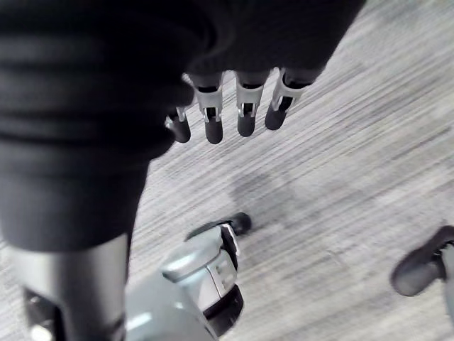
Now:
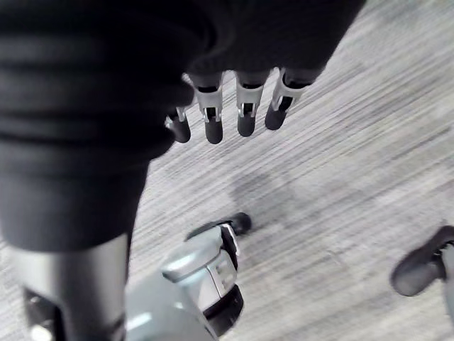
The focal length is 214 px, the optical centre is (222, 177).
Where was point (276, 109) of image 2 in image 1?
on the gripper
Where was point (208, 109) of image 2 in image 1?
on the gripper
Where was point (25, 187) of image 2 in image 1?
on the gripper
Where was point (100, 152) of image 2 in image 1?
on the gripper
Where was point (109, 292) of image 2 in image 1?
on the gripper
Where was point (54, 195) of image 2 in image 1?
on the gripper
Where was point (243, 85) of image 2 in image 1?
on the gripper
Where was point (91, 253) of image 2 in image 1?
on the gripper
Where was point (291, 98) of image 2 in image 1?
on the gripper
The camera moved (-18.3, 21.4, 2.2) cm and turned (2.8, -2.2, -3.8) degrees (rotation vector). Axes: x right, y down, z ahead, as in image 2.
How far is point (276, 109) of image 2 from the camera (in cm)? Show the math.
Match in image 1: it moves with the camera, so can't triangulate
Estimated depth ≈ 16.2 cm
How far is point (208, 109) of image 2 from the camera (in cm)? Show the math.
Match in image 1: it moves with the camera, so can't triangulate
Estimated depth ≈ 15.5 cm
